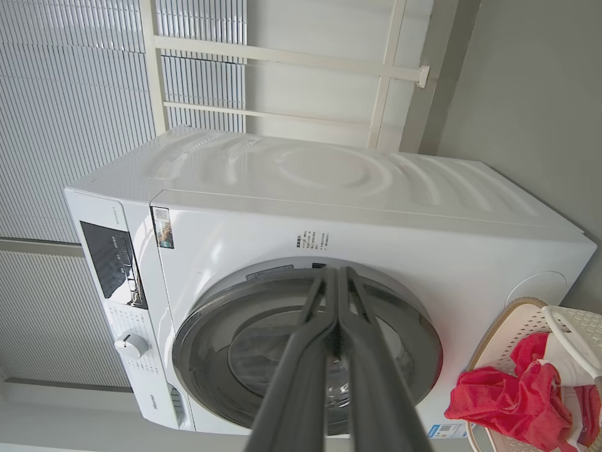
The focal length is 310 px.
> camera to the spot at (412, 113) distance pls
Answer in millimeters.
1089 millimeters.
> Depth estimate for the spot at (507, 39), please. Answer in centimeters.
68.9 centimeters.
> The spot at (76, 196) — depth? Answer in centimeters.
44.8 centimeters.
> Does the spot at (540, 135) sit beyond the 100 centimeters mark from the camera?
No.
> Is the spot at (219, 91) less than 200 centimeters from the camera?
Yes.
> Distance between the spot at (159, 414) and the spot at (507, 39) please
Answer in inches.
46.2 inches.
